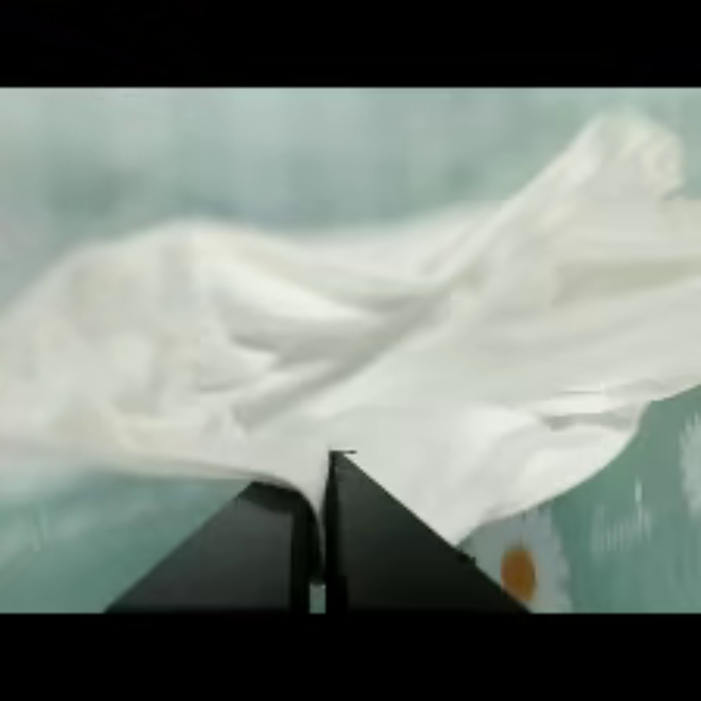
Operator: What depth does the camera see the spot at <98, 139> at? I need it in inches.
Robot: 15.3 inches.
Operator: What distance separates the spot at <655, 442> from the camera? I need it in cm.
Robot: 70.0 centimeters.
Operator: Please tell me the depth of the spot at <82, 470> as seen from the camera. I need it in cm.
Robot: 39.0 centimeters.
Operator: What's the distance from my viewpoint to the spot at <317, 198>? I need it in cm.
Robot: 48.3 centimeters.
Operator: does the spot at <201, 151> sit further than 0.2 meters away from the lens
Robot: Yes.
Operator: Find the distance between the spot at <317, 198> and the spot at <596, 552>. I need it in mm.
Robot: 376 millimeters.
